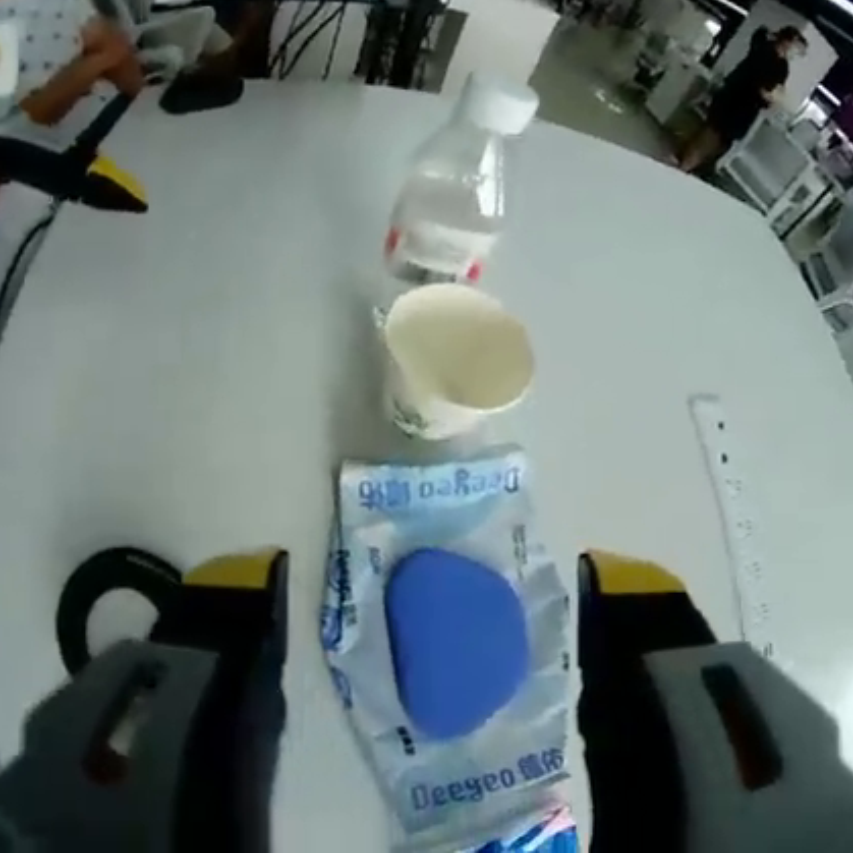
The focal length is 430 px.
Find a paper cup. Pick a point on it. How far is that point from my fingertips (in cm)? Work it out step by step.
Where the fingertips would meet: at (463, 543), depth ≈ 12.8 cm
Paper cup: at (461, 363), depth ≈ 19.8 cm
Ahead = object depth − fingertip depth = 19.8 − 12.8 = 7.0 cm
Right of the fingertips ≈ 0.4 cm
Down from the fingertips ≈ -5.8 cm
Distance = √(ahead² + right² + down²) = √(7.0² + 0.4² + (-5.8)²) = 9.1 cm
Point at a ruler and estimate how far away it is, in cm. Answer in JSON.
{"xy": [719, 440], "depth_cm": 32.6}
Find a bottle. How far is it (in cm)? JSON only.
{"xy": [446, 216], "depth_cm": 18.7}
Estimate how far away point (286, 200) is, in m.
0.324
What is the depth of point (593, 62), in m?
3.558
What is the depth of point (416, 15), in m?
0.452
